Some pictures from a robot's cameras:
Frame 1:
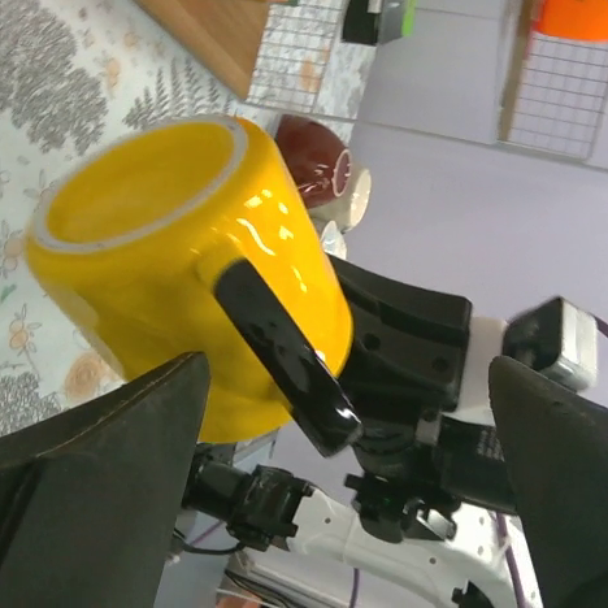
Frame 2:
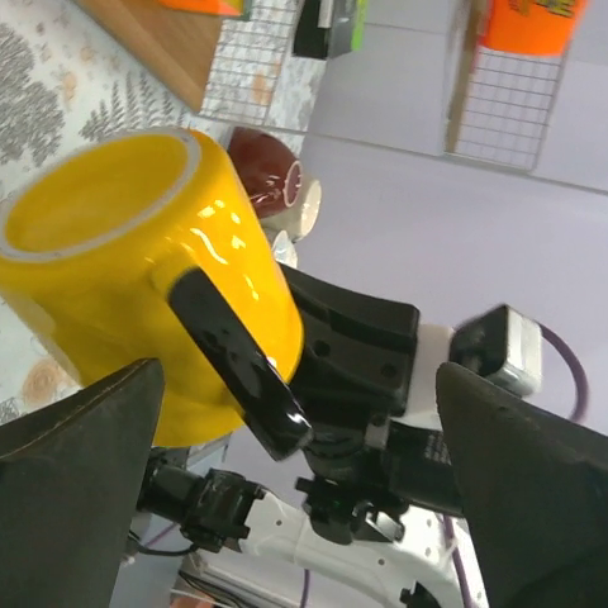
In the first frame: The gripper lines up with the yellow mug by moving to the left.
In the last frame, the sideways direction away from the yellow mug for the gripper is right.
